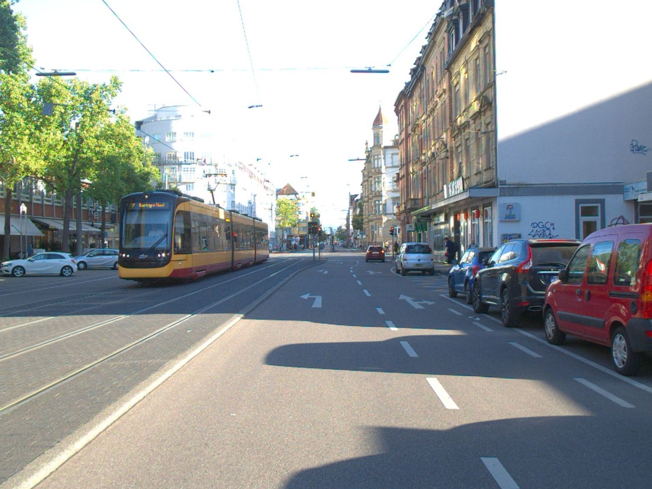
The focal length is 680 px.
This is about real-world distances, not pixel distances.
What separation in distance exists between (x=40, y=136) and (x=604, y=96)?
35.4m

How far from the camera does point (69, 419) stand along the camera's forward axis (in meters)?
6.49

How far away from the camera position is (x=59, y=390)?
793cm

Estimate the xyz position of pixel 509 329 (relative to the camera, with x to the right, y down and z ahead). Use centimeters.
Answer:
(349, 155, 1287)

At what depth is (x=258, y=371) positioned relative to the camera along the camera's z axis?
911 centimetres

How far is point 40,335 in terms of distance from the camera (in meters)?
13.0

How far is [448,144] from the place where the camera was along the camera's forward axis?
44919 mm

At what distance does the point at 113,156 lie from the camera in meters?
64.7

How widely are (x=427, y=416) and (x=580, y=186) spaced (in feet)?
93.8

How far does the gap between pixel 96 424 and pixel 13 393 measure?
7.18ft

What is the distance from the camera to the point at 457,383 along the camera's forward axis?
821 centimetres

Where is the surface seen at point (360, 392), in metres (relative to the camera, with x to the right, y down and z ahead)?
(0.40, 1.60, 7.74)

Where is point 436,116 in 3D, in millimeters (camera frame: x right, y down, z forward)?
(8352, -9276, 51275)

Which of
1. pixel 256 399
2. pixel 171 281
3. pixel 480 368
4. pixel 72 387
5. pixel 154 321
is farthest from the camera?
pixel 171 281

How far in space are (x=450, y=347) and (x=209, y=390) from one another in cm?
453

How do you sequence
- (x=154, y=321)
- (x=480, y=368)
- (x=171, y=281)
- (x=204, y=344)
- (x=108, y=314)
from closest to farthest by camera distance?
(x=480, y=368), (x=204, y=344), (x=154, y=321), (x=108, y=314), (x=171, y=281)

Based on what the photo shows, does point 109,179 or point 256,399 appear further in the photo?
point 109,179

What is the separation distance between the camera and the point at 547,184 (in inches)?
1281

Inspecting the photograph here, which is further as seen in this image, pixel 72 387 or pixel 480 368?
pixel 480 368

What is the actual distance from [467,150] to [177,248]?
2129cm

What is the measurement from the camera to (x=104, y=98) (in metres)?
55.2

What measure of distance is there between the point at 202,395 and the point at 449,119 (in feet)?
130

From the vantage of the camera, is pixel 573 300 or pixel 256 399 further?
pixel 573 300
